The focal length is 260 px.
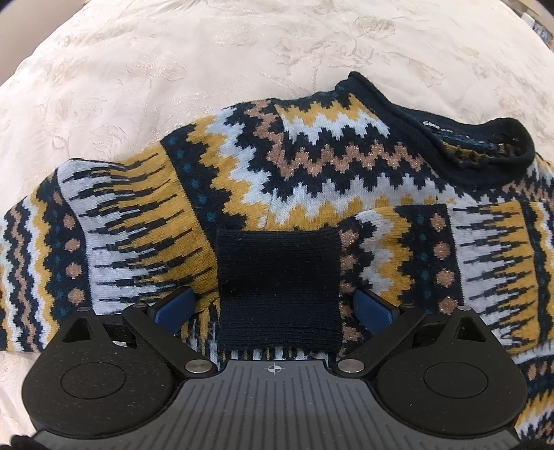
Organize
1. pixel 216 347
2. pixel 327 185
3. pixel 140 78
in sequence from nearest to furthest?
pixel 216 347, pixel 327 185, pixel 140 78

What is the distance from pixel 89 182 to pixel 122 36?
248mm

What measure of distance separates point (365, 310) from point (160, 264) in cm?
10.6

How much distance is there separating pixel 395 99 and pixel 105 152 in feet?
0.74

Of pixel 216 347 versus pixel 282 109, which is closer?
pixel 216 347

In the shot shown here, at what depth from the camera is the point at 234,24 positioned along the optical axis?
201mm

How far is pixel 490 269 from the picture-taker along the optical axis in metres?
0.12

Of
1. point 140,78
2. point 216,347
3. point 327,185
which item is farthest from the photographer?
point 140,78

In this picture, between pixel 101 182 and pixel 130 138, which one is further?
pixel 130 138

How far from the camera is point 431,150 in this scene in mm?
144

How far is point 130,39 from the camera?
203 mm

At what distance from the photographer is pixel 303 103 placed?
0.16m

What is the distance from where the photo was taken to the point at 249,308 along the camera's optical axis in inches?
4.75

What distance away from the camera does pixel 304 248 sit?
124 mm

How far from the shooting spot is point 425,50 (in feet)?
0.64

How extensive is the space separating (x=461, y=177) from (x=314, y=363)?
6.47 inches

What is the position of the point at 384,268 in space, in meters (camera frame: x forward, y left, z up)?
(0.126, -0.058, -0.020)

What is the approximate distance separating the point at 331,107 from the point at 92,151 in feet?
0.59

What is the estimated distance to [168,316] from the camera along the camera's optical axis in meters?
0.10

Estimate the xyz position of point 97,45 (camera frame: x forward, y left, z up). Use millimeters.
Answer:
(210, 237, 248)

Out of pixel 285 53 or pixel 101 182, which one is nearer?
pixel 101 182

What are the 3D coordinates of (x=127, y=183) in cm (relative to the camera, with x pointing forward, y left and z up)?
(13.6, 9.0, 2.9)

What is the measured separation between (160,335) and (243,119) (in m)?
0.13
